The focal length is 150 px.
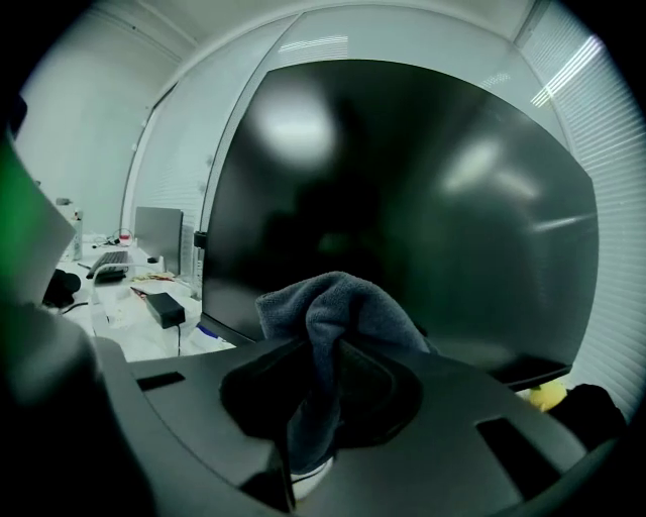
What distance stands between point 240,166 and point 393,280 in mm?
181

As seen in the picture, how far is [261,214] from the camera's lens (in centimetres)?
12.9

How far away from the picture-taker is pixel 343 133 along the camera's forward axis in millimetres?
110

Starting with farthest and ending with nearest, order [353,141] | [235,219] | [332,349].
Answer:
[235,219] > [353,141] > [332,349]

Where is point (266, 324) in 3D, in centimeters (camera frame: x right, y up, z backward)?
(-4.1, -4.8, -10.0)

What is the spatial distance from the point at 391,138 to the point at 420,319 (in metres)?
0.15

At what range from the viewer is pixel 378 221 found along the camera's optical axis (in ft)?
0.36

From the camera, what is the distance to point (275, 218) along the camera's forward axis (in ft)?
0.41

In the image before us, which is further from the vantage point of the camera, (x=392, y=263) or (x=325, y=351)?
(x=392, y=263)

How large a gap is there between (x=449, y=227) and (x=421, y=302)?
2.45 inches

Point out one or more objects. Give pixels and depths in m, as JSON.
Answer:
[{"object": "grey-blue cloth", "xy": [338, 309], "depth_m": 0.087}]

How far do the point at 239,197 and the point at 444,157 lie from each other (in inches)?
7.50

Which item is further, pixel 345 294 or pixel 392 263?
pixel 392 263

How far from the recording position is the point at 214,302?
0.15 metres

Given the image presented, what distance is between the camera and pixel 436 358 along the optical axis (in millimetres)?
54

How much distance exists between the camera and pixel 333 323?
0.285 ft

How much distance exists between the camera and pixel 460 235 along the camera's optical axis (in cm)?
9.4

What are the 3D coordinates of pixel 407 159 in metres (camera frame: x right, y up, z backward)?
(0.067, 0.079, -0.101)
